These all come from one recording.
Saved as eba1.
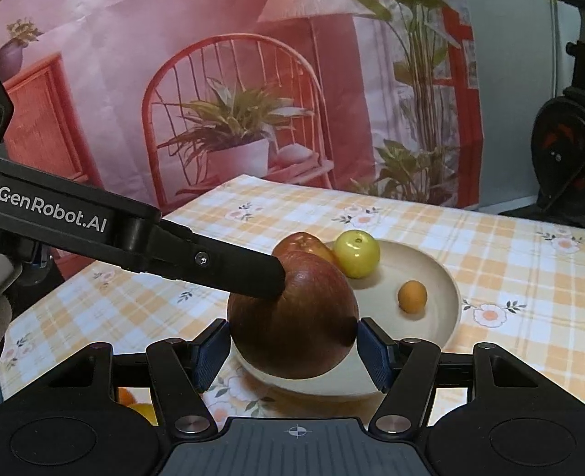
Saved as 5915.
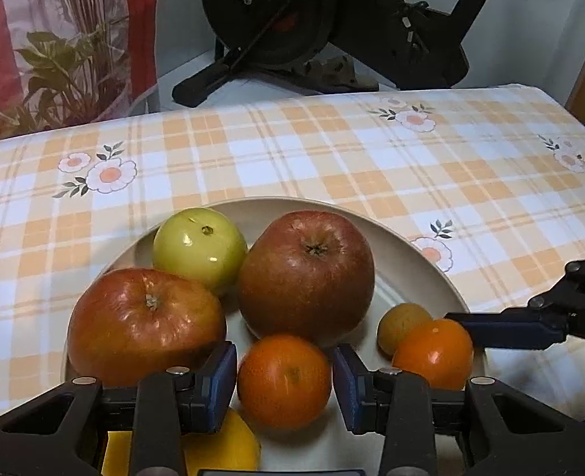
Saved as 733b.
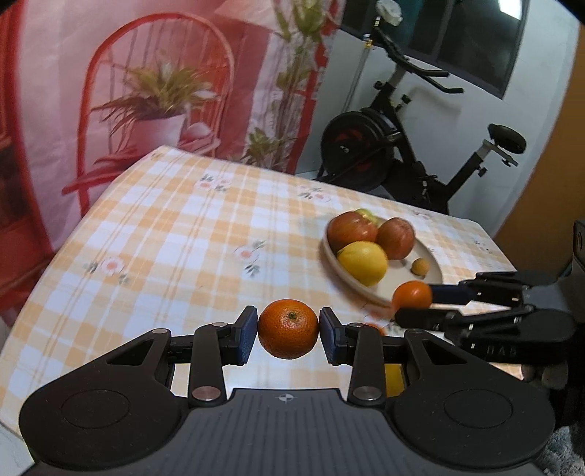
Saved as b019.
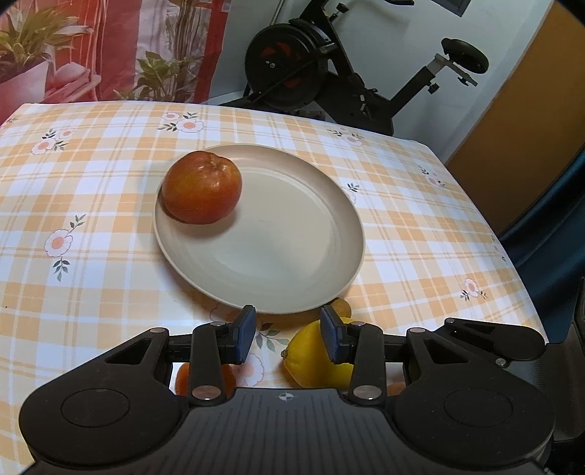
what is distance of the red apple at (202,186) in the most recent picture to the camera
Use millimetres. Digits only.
201

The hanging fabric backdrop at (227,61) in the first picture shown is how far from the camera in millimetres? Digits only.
648

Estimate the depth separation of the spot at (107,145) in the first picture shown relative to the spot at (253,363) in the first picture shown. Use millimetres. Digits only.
506

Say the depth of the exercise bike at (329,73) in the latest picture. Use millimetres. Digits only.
1063

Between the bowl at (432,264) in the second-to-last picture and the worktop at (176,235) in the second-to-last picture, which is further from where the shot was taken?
bowl

